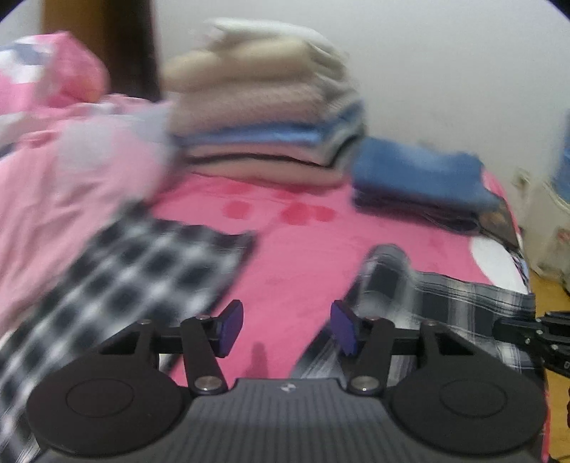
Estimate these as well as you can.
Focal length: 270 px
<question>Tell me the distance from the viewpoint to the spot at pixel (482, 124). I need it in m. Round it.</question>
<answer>0.85 m.</answer>
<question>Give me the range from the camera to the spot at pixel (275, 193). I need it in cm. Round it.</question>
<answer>37 cm.</answer>
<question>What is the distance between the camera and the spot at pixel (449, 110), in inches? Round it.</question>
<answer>35 in.</answer>
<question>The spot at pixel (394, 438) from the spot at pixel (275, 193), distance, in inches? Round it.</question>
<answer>14 in.</answer>
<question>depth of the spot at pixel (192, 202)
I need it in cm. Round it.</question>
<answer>37 cm.</answer>
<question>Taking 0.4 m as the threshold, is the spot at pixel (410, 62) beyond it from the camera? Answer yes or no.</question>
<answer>Yes.</answer>
